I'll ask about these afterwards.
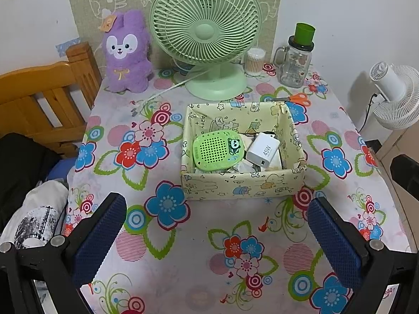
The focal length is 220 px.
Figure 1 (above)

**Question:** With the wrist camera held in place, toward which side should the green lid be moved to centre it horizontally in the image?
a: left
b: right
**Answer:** a

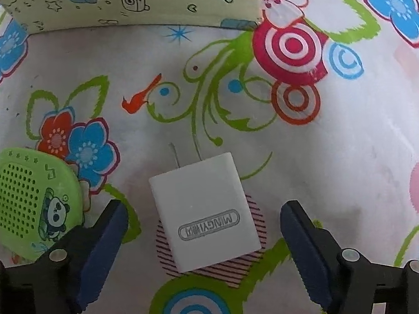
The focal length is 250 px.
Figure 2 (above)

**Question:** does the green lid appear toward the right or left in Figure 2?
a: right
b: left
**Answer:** b

